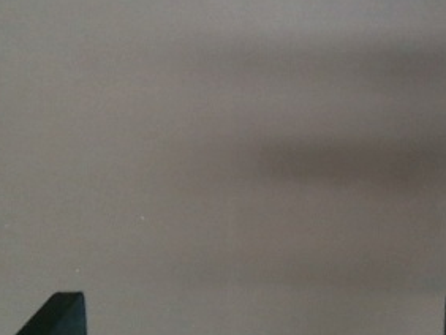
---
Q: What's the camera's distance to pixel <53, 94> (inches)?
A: about 22.4in
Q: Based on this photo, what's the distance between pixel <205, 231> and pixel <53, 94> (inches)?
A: about 7.3in
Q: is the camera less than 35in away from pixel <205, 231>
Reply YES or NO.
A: YES
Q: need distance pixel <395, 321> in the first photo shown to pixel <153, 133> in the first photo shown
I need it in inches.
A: about 11.5in
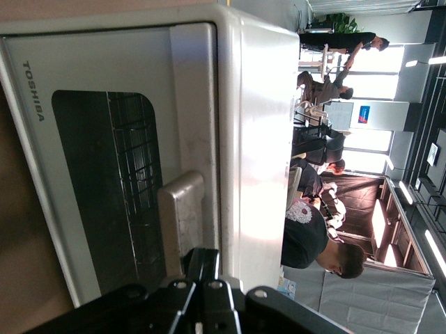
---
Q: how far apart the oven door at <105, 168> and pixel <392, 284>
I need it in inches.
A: about 104.4in
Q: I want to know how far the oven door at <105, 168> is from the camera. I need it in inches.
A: about 8.5in
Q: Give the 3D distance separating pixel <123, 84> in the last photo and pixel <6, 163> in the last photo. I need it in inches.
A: about 6.1in
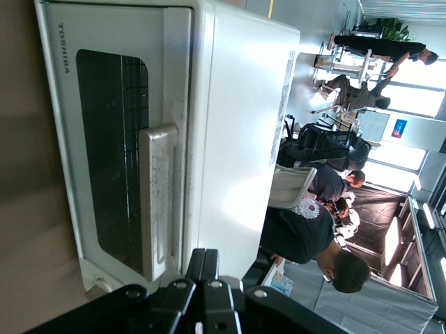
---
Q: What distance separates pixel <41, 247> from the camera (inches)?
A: about 13.1in
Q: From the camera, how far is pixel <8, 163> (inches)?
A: about 10.8in
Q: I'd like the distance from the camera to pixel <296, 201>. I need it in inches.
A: about 52.5in
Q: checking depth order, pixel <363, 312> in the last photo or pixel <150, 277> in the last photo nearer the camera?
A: pixel <150, 277> in the last photo
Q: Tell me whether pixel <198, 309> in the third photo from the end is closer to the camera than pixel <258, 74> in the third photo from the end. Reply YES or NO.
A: NO
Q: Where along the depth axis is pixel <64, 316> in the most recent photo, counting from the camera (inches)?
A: about 3.5in
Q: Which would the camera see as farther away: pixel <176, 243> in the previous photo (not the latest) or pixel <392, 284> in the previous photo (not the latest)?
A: pixel <392, 284> in the previous photo (not the latest)
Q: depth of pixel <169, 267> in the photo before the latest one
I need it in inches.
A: about 5.9in
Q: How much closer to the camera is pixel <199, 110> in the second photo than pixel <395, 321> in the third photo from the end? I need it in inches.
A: 17.8in
